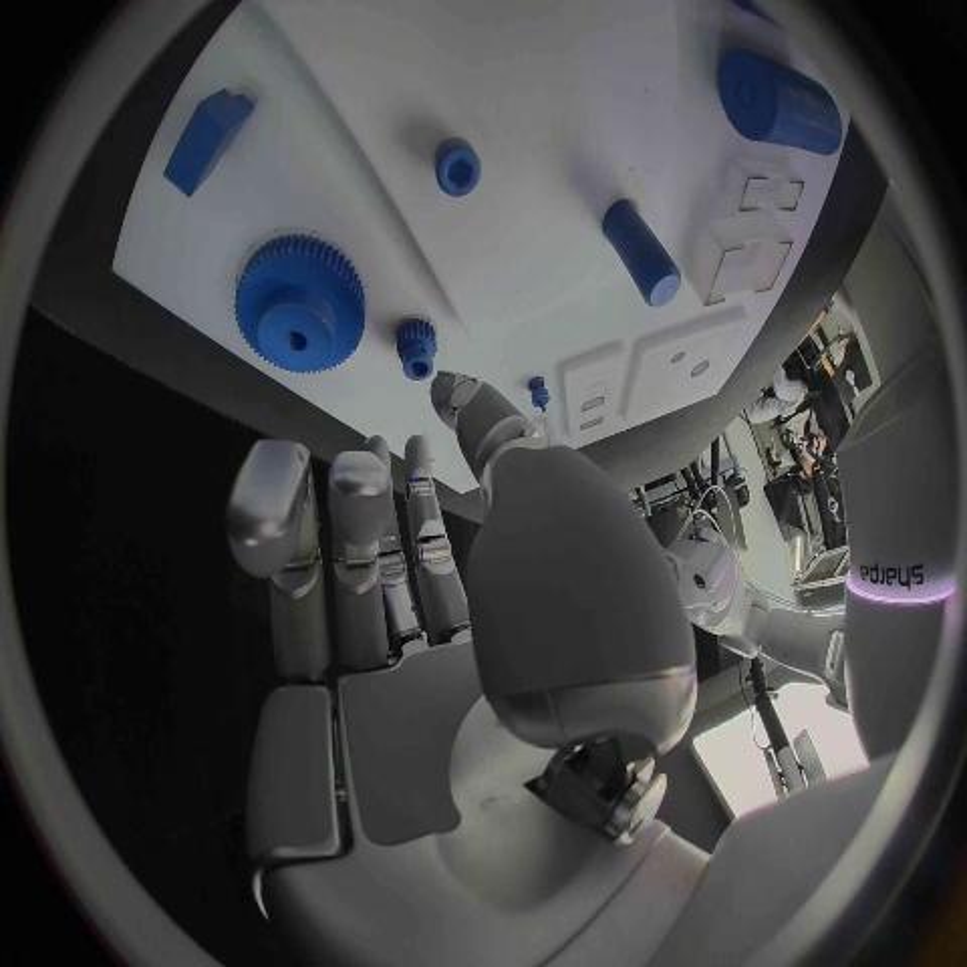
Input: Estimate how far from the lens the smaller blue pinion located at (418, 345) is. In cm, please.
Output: About 12.6cm from the camera.
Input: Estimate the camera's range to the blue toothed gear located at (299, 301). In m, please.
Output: Somewhere near 0.084m.
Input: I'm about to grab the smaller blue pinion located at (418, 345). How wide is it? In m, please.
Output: Close to 0.019m.
